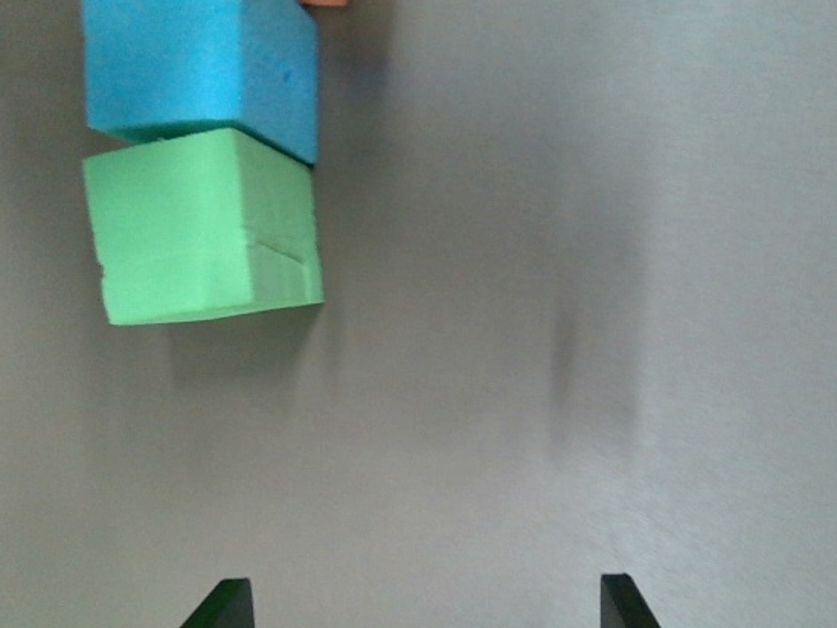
What horizontal-and-vertical displacement aligns the gripper with the green block at column 203, row 224 (cm)? 8 to the left; 10 up
Under 8 cm from my fingertips to the blue block at column 200, row 69? Reply YES or NO. NO.
